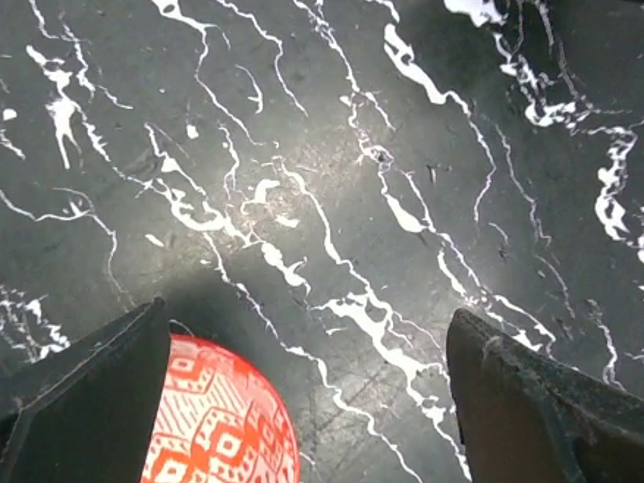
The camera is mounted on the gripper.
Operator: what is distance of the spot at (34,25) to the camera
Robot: Approximately 28.7 cm.
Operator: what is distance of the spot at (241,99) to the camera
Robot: Approximately 30.3 cm.
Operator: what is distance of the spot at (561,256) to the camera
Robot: Approximately 33.0 cm.
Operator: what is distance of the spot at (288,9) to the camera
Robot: Approximately 30.9 cm.
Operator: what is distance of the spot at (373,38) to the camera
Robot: Approximately 31.6 cm.
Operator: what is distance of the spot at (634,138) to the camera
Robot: Approximately 34.1 cm.
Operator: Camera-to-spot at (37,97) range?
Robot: That's 28.6 cm.
